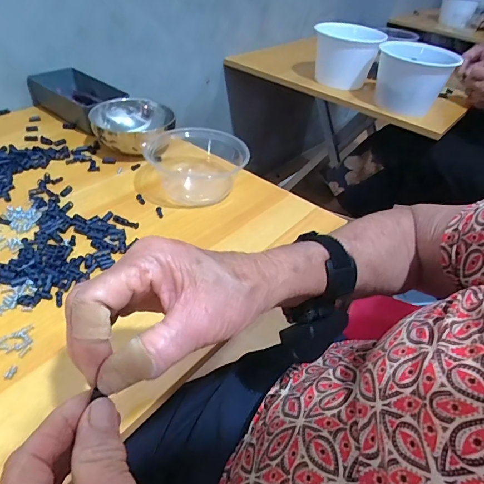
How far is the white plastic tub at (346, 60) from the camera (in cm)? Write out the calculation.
Opposite edges: (316, 38), (387, 38)
Physical size ≈ 17.3 cm
Apparent size = 387 - 316 = 71 px
Focal length ≈ 370 px
Distance from the camera = focal length * physical size / apparent size = 370 * 17.3 / 71 = 90.2 cm
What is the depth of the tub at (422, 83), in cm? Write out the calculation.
Opposite edges: (378, 62), (463, 61)
Physical size ≈ 18.5 cm
Apparent size = sqrt((463 - 378)^2 + (62 - 61)^2) = 85 px
Distance from the camera = focal length * physical size / apparent size = 370 * 18.5 / 85 = 80.5 cm
